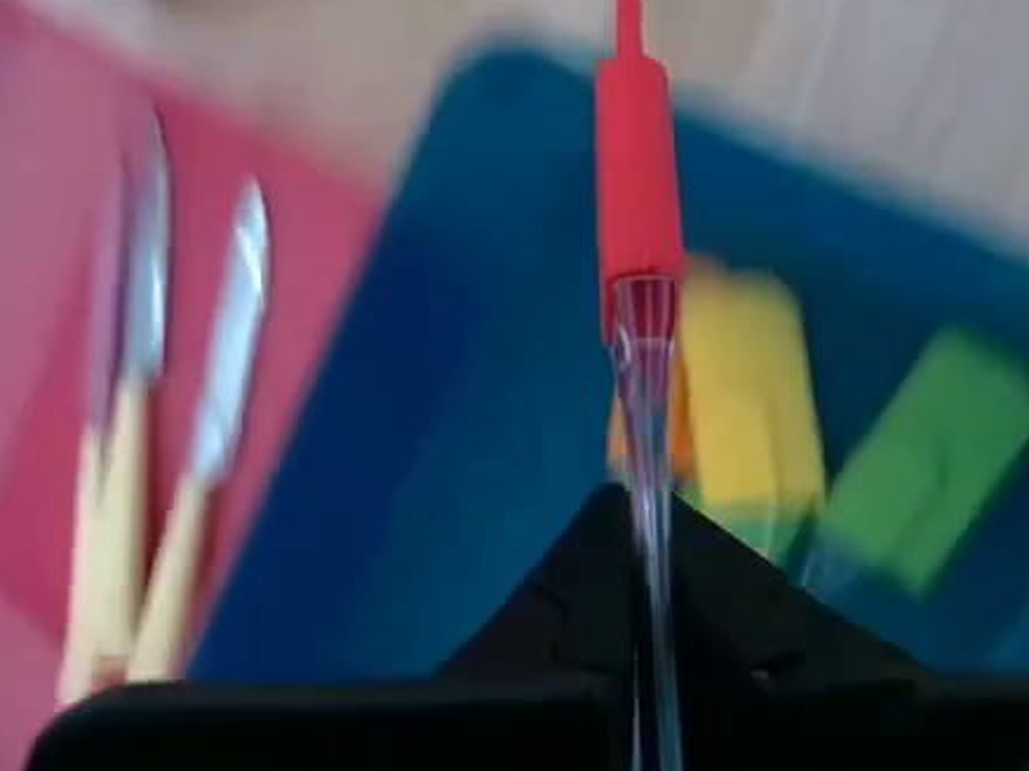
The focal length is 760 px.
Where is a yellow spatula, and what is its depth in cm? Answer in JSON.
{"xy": [752, 393], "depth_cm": 18.8}
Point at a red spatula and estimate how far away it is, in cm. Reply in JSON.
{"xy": [630, 156], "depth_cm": 9.8}
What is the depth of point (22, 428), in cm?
31.8
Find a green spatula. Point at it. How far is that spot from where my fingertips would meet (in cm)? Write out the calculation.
Where the fingertips would meet: pixel (619, 510), depth ≈ 11.0 cm
Green spatula: pixel (929, 454), depth ≈ 19.2 cm
Forward = object depth - fingertip depth = 19.2 - 11.0 = 8.2 cm
Right of the fingertips ≈ 8.6 cm
Down from the fingertips ≈ 0.1 cm
Straight-line distance = sqrt(forward^2 + right^2 + down^2) = sqrt(8.2^2 + 8.6^2 + 0.1^2) = 11.9 cm
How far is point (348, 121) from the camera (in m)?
0.261
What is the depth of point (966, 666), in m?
0.193
